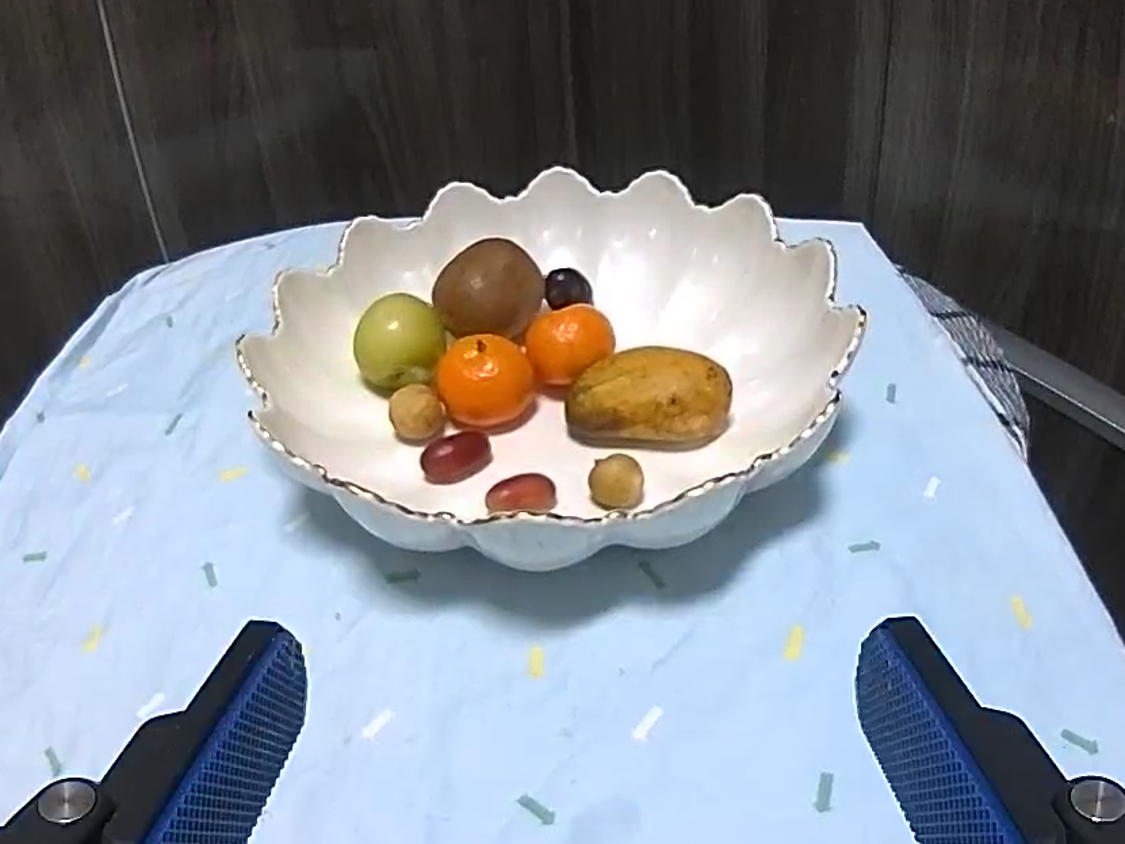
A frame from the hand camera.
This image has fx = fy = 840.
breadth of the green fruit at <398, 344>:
4.4 centimetres
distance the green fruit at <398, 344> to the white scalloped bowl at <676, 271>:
16.0 centimetres
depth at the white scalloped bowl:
45.8 centimetres
